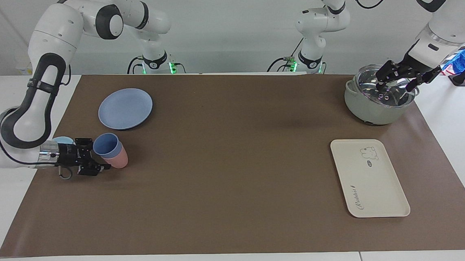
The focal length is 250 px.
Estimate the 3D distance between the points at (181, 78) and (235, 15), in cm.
71.2
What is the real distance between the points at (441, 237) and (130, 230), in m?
1.02
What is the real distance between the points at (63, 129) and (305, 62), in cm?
116.5
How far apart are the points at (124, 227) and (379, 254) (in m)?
0.82
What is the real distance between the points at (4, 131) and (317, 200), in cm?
93.3
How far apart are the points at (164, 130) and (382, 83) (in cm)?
80.5
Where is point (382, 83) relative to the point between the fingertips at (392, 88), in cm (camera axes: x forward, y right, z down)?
-3.3, -4.9, -1.1
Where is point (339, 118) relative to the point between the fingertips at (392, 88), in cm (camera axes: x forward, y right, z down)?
35.3, -0.8, 8.3
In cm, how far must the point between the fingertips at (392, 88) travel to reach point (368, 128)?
36.4
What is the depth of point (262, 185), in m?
0.92
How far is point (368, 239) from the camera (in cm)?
81.5
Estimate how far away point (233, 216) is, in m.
0.85
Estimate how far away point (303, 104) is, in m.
1.15
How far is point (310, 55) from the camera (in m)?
1.27
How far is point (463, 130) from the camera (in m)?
1.09
